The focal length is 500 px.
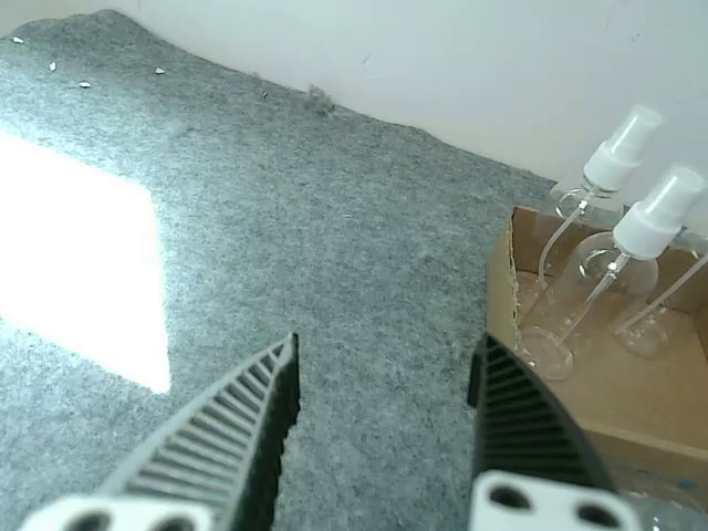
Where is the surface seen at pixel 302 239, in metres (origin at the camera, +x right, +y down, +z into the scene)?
(-0.037, -0.021, 0.364)

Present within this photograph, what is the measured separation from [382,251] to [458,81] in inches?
7.51

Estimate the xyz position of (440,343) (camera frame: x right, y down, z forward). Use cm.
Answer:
(5.6, 4.8, 31.8)

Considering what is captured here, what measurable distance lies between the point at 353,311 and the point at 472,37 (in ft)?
0.860

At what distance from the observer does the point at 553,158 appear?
1.525 feet

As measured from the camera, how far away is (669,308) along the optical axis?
1.210 ft

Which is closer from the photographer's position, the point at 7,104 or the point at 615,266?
the point at 615,266

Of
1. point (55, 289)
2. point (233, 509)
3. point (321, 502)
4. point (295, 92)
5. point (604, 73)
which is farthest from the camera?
point (295, 92)

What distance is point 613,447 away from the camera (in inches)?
9.19

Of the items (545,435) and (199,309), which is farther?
(199,309)

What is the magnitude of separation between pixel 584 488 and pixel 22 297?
320mm

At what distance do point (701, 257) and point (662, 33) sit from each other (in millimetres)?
172

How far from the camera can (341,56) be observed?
47.6cm

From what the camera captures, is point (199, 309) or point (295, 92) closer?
point (199, 309)

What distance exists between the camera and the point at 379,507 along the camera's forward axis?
9.66 inches

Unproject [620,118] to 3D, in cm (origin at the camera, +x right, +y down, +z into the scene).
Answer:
(22.4, -12.5, 42.1)

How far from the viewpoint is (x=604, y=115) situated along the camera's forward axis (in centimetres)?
42.4

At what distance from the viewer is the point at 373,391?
0.946 ft

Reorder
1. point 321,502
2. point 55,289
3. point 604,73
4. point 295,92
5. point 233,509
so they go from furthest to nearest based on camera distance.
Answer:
point 295,92
point 604,73
point 55,289
point 321,502
point 233,509

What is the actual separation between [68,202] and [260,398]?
0.320 m

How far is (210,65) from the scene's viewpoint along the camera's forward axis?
51.8cm

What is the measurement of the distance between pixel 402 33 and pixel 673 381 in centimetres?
34.5

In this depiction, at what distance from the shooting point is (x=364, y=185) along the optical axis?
16.51 inches
